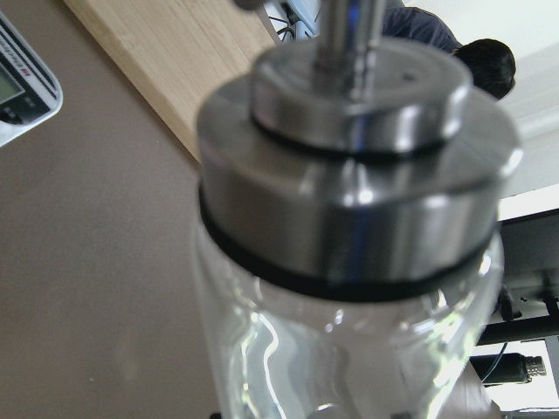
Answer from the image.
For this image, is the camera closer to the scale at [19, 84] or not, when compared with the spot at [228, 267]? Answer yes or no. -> yes
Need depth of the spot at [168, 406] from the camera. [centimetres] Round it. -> 26 centimetres
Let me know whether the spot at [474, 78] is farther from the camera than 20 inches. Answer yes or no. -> yes
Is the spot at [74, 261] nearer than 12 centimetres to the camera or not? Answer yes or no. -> no
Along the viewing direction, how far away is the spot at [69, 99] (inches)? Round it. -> 10 inches
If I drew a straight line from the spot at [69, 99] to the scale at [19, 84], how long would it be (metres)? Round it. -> 0.05 metres
